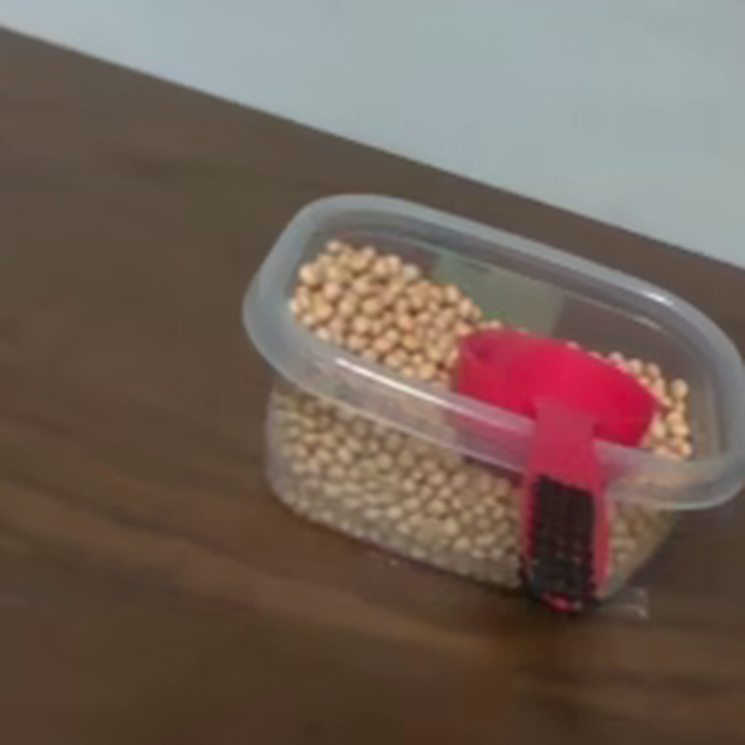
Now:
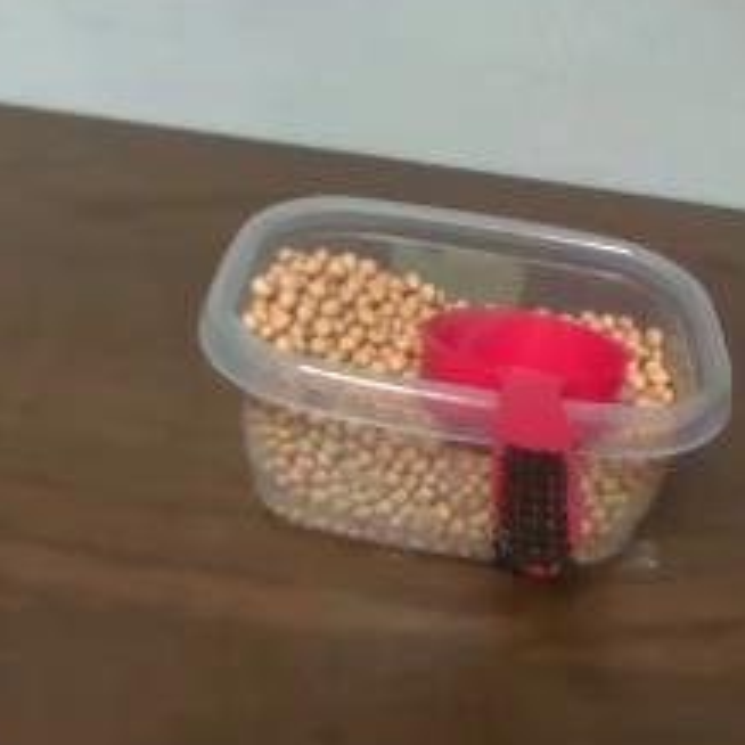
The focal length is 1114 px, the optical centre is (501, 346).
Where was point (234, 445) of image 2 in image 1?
[252, 426]
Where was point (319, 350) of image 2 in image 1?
[355, 346]
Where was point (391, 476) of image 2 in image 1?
[407, 484]
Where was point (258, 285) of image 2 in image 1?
[304, 272]
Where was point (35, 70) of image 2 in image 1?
[102, 20]
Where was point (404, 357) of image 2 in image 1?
[435, 367]
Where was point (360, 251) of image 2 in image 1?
[406, 255]
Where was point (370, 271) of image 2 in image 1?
[412, 277]
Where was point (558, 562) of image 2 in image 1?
[581, 599]
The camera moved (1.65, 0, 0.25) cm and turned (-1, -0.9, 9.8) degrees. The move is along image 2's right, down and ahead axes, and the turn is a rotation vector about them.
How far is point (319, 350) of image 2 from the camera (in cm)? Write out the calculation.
In image 1: (355, 346)
Lens distortion: small
Corrected for the turn = (355, 346) rotated by (1, 0.9, -9.8) degrees = (373, 350)
Disparity in x = 373 - 319 = 54 px
Pixels from centre = 373 - 501 = -128 px
Depth = (focal length * move right - pixels from centre * move ahead) / disparity = (1114 * 1.65 - (-128) * 0.25) / 54 = (1838.1 - (-32)) / 54 = 1870.1 / 54 = 34.6 cm
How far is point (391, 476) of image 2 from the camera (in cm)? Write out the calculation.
In image 1: (407, 484)
Lens distortion: small
Corrected for the turn = (407, 484) rotated by (1, 0.9, -9.8) degrees = (448, 477)
Disparity in x = 448 - 391 = 57 px
Pixels from centre = 448 - 501 = -53 px
Depth = (focal length * move right - pixels from centre * move ahead) / disparity = (1114 * 1.65 - (-53) * 0.25) / 57 = (1838.1 - (-13.25)) / 57 = 1851.35 / 57 = 32.5 cm
